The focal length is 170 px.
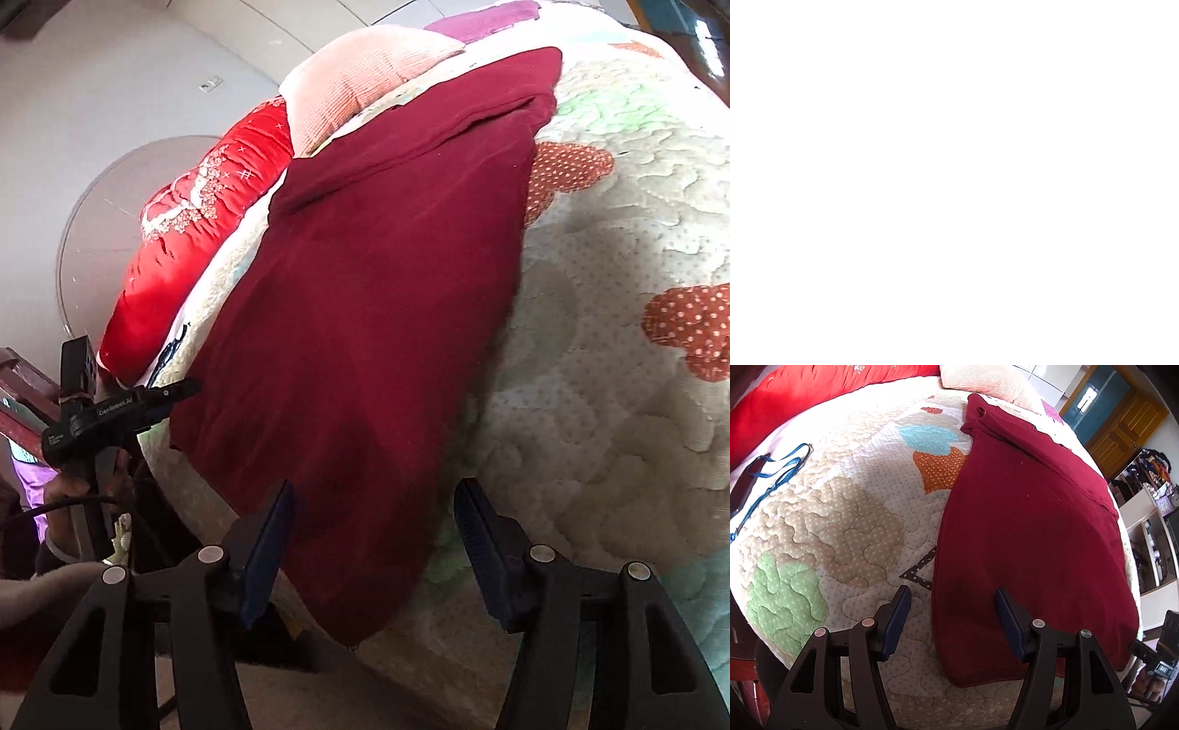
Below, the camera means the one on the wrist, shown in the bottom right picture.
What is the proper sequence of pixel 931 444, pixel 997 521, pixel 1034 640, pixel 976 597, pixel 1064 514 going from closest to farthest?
pixel 1034 640, pixel 976 597, pixel 997 521, pixel 1064 514, pixel 931 444

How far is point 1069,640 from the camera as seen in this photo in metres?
0.063

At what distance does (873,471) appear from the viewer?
0.508 feet

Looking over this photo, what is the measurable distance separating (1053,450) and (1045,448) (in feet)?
0.114

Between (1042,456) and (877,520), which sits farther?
(1042,456)

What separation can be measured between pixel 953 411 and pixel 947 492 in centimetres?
25.9

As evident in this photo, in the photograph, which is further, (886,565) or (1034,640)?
(886,565)

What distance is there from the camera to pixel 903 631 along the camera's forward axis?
0.110 meters

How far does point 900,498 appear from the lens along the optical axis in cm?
15.0

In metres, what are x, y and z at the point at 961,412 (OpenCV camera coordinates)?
(0.020, -0.292, 0.287)

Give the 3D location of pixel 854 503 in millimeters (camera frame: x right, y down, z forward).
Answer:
(-87, -41, 134)

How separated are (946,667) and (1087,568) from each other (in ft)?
0.608

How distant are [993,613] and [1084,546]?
0.505ft

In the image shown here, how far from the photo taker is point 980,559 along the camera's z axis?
0.134m

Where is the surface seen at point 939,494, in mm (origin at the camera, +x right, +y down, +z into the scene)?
(-13, -54, 163)

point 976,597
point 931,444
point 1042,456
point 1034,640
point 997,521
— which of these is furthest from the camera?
point 1042,456

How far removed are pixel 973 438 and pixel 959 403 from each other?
218mm

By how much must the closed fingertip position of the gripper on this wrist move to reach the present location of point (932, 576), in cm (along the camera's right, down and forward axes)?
(-1.5, -1.4, 0.3)

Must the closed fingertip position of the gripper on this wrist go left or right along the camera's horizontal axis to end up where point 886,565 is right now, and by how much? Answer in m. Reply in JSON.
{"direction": "left", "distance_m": 0.050}

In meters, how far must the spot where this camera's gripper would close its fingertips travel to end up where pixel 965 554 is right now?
0.032

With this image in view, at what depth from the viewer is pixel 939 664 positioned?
4.19 inches

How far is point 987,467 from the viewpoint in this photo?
0.188m

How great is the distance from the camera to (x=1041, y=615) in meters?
0.128

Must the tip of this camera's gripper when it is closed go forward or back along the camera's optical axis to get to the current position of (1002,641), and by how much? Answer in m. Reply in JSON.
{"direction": "back", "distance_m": 0.021}

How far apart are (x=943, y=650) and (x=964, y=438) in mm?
277

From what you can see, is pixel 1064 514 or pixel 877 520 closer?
pixel 877 520

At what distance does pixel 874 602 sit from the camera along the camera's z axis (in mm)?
110
